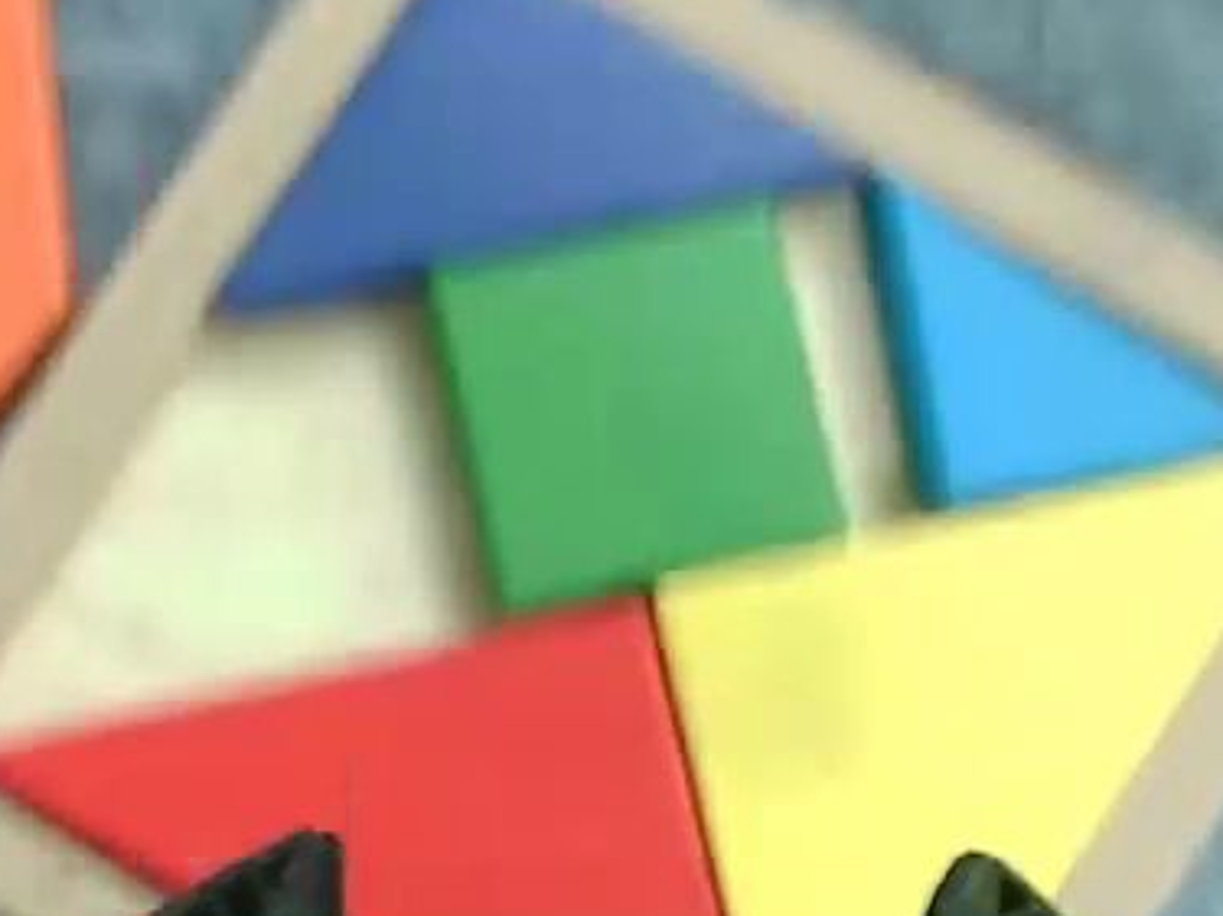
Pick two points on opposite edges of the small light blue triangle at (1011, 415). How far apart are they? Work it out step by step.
Actual size ≈ 2.4 cm
Edges: (959, 505), (1083, 294)
Apparent size = sqrt((1083 - 959)^2 + (505 - 294)^2) = 245 px
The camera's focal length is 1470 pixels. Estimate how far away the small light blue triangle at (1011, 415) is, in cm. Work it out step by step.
Distance = focal length * actual size / apparent size = 1470 * 2.4 / 245 = 14.4 cm
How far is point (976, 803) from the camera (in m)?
0.14
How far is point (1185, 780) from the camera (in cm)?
14.4
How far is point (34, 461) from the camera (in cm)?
14.7
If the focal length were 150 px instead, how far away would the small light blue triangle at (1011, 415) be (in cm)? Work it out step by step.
Distance = focal length * actual size / apparent size = 150 * 2.4 / 245 = 1.5 cm
